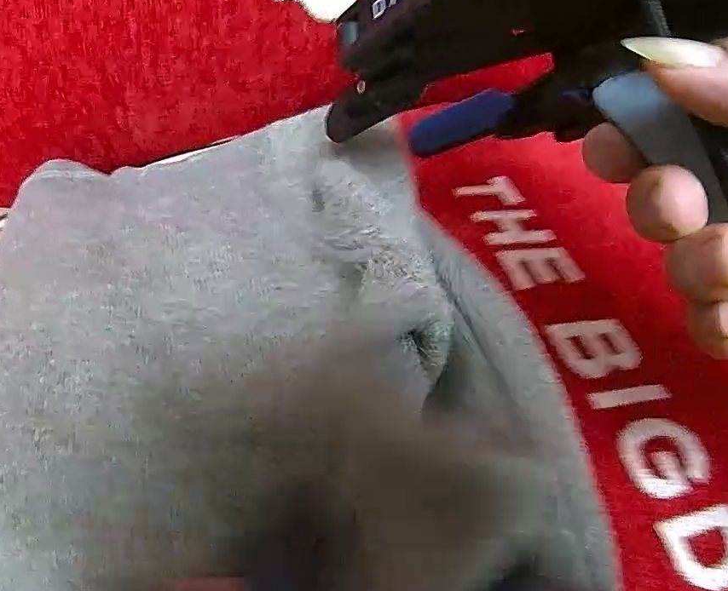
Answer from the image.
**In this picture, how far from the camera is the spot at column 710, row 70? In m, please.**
Around 0.085 m

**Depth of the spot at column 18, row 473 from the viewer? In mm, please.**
Around 131 mm

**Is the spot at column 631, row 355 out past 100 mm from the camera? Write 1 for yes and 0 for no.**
1

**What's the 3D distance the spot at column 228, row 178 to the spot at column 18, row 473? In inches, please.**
Around 6.5 in

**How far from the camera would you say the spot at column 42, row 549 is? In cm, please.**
Around 11.9 cm

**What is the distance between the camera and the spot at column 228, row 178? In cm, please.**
Around 24.6 cm

